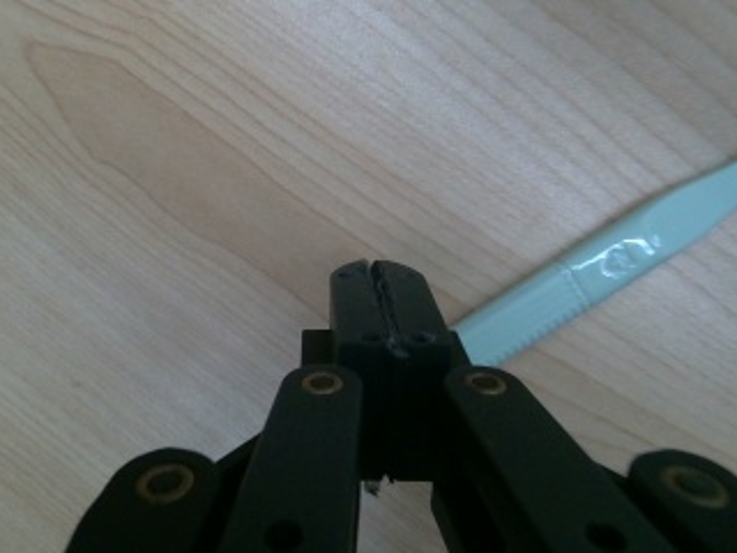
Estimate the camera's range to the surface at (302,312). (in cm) around 11.8 cm
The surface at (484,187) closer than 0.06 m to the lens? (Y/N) N
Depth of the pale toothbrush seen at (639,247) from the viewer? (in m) around 0.108 m
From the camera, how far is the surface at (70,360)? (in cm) around 12.1 cm
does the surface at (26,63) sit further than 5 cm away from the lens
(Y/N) Y
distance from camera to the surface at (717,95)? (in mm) around 109 mm
